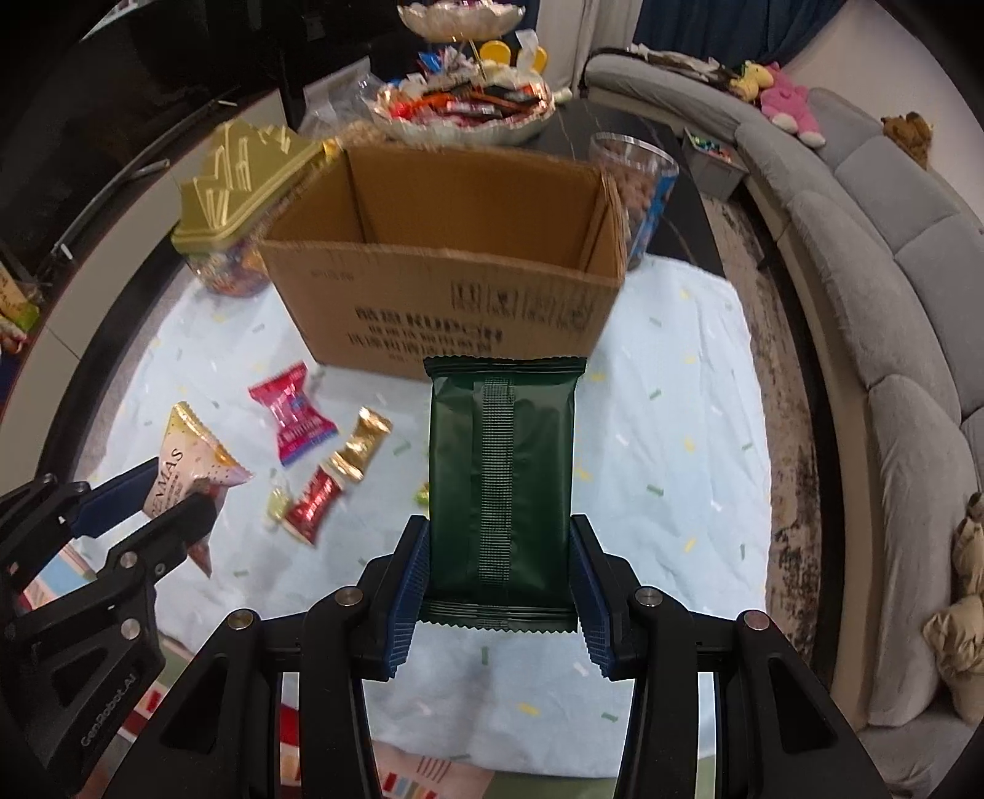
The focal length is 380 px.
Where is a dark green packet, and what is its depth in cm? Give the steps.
Pixel: (500, 417)
Edges: (430, 492), (570, 494)
Size in the image = sqrt((570 - 430)^2 + (494 - 492)^2) = 140 px
True size: about 4.4 cm
Distance = focal length * true size / size in the image = 380 * 4.4 / 140 = 11.9 cm
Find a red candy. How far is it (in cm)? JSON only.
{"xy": [305, 428], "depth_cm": 28.3}
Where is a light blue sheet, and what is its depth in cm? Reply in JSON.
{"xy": [671, 456], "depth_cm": 30.8}
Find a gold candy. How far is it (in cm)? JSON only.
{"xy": [374, 428], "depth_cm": 29.8}
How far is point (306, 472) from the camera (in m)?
0.283
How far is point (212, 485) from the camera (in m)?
0.114
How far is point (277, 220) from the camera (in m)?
0.201
